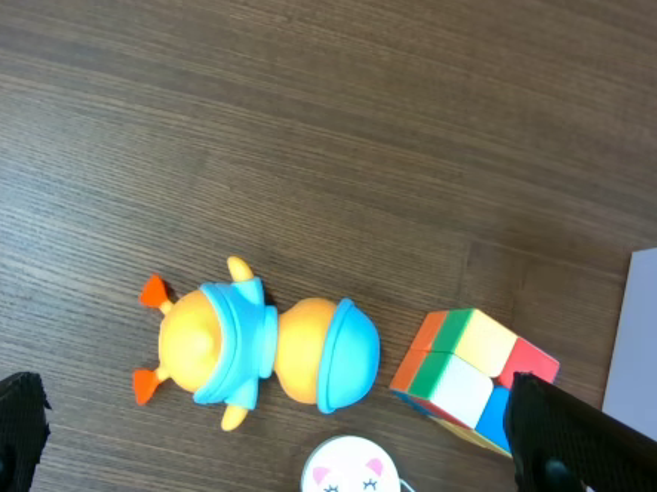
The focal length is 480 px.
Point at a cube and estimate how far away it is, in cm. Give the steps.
Position in the image: (530, 360)
Edges: (509, 360), (552, 381)
Apparent size = sqrt((552 - 509)^2 + (381 - 360)^2) = 48 px
True size: about 2.3 cm
Distance from the camera = focal length * true size / apparent size = 480 * 2.3 / 48 = 23.0 cm
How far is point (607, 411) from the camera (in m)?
0.27
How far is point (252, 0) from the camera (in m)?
0.31
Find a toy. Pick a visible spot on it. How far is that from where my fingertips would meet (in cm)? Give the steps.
Where the fingertips would meet: at (273, 396), depth: about 9.5 cm
Toy: at (226, 341), depth: about 20.9 cm
Forward = object depth - fingertip depth = 20.9 - 9.5 = 11.4 cm
Right of the fingertips: about -2.1 cm
Down from the fingertips: about 1.7 cm
Distance = sqrt(forward^2 + right^2 + down^2) = sqrt(11.4^2 + (-2.1)^2 + 1.7^2) = 11.7 cm
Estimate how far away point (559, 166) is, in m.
0.31
